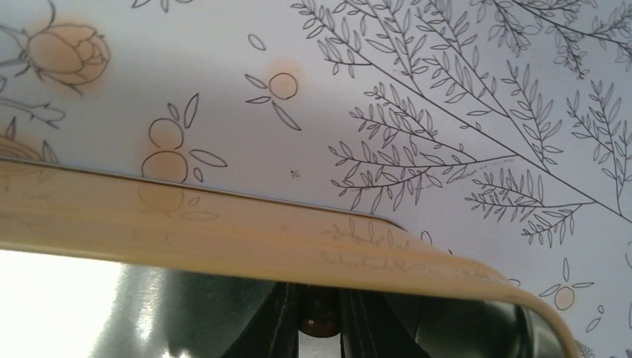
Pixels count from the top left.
**What distance separates the surface at [279, 112] from the camera?**
0.097 m

**Is distance camera to the surface at [548, 266] smaller than 0.29 m? Reply YES or NO.**
YES

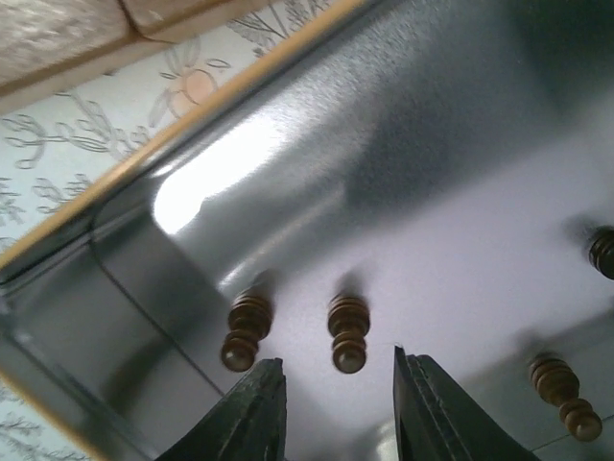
**What distance separates the surface at [229, 131] from the camera?**
0.133 m

**Is distance camera to the surface at [306, 51] smaller than 0.083 m? Reply YES or NO.**
NO

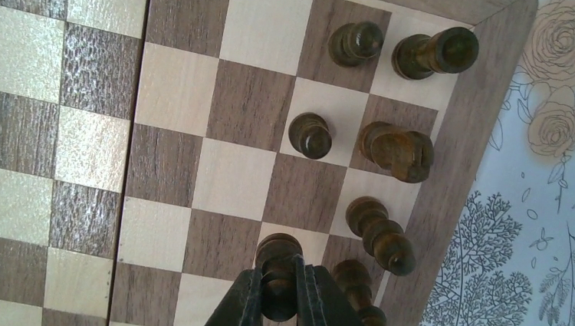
**What distance separates the surface at [192, 25] from the camera?**
0.121 m

**Is distance camera to the surface at [455, 267] smaller than 0.27 m? Reply YES or NO.**
YES

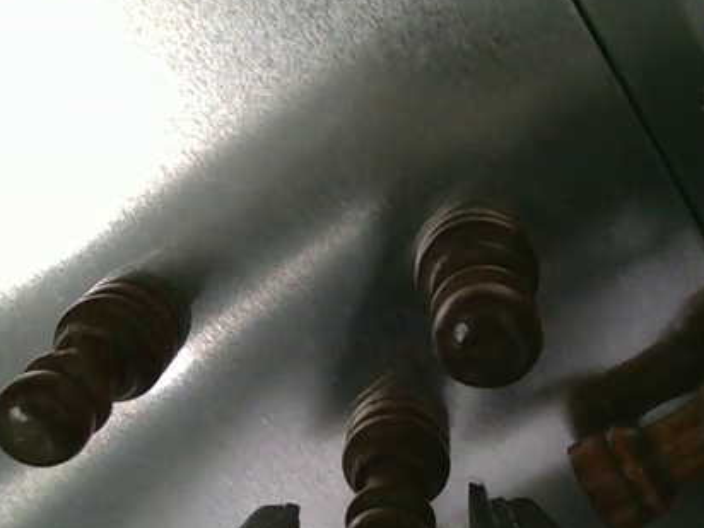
**What distance separates the surface at [190, 228] from the camera?**
0.103 m

**Is distance camera to the surface at [559, 224] smaller than 0.057 m? Reply YES or NO.**
NO

